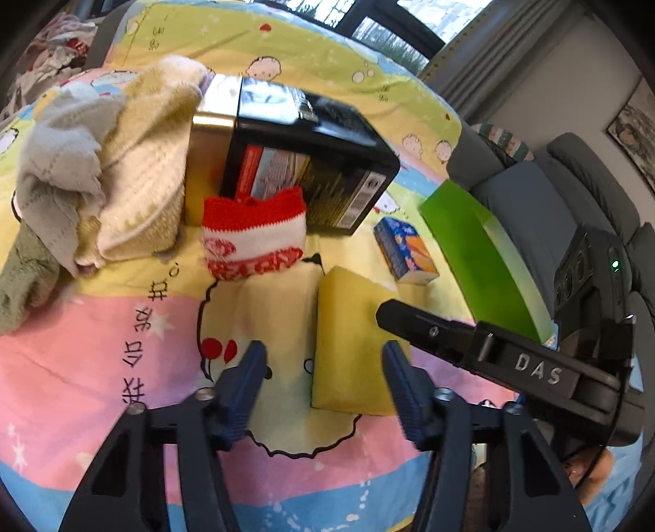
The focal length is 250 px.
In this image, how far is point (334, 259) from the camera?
0.218 metres

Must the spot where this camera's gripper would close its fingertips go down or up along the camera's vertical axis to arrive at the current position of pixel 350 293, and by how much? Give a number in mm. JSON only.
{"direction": "up", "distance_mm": 26}

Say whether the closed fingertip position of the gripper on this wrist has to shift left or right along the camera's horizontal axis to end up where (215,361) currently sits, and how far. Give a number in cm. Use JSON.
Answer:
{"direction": "left", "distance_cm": 6.0}

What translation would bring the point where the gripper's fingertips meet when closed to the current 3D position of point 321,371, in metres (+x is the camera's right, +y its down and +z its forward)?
(-0.002, 0.015, 0.001)

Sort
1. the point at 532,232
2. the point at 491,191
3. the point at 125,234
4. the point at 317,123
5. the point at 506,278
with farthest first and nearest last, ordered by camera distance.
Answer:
the point at 491,191 → the point at 532,232 → the point at 506,278 → the point at 317,123 → the point at 125,234

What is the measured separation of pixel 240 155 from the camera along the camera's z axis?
0.423 ft

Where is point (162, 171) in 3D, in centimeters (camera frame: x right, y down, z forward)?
(-9.0, -6.0, 10.9)

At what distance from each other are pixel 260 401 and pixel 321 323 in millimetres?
58

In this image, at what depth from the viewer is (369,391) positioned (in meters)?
0.127

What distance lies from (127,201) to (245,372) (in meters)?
0.114

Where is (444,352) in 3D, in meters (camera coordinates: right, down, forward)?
(0.058, 0.035, 0.109)

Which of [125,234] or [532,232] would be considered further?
[532,232]

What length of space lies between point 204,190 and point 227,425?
0.137m

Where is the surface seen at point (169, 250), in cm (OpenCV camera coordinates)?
(-10.6, -2.0, 14.9)

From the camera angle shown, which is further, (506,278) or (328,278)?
(506,278)

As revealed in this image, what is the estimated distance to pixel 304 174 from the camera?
0.505 feet

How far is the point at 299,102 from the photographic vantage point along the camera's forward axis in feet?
0.517

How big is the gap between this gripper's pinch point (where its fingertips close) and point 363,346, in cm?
2.5

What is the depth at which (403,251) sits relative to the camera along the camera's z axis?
23.6 centimetres

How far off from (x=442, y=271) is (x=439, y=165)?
52.4 centimetres

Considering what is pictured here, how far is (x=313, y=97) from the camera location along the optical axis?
0.589ft

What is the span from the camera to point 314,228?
0.670 feet

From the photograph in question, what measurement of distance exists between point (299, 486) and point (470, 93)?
1.461m

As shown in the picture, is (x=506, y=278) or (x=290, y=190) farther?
(x=506, y=278)

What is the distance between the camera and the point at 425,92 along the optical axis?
51.8 cm

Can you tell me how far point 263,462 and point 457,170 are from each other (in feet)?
3.020

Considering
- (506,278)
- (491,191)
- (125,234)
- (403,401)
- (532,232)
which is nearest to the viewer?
(403,401)
